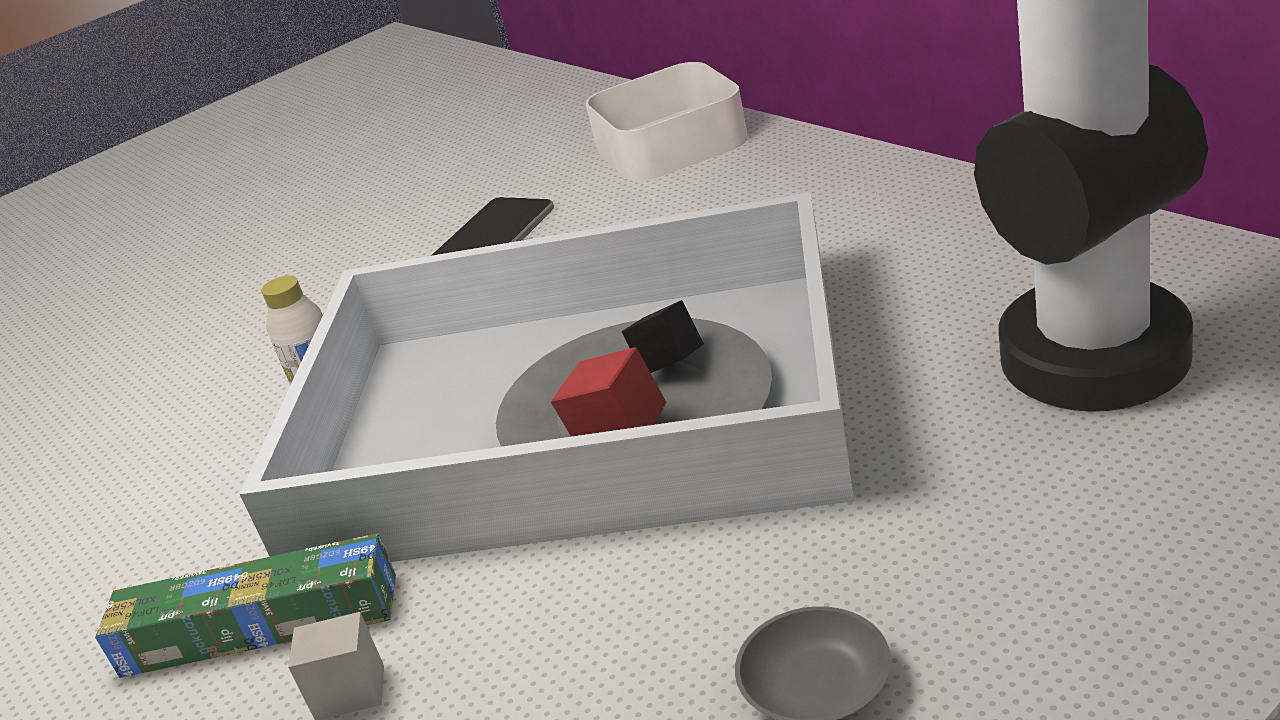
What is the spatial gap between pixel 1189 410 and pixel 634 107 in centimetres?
73.8

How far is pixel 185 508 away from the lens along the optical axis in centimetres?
101.8

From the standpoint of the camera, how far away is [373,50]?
6.159ft

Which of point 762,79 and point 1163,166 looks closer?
point 1163,166

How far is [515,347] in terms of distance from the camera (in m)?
1.108

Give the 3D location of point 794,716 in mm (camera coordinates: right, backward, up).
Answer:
(84, -717, -193)

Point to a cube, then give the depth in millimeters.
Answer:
[664, 336], 985 millimeters

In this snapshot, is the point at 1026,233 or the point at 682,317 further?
the point at 682,317

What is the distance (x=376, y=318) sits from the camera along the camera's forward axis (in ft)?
3.756

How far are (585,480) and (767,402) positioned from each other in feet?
0.566

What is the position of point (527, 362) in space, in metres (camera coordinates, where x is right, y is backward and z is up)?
(-0.092, -1.084, -0.002)

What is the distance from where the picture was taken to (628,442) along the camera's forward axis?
844 millimetres

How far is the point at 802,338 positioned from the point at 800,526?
21.6 cm

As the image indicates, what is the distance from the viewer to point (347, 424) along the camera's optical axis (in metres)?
1.059

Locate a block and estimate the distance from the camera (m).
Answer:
(609, 395), 0.905 m

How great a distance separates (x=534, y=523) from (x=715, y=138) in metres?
0.578

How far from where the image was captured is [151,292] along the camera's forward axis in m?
1.358

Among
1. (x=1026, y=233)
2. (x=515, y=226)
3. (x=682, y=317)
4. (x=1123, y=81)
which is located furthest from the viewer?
(x=515, y=226)

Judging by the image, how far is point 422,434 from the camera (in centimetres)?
102.9
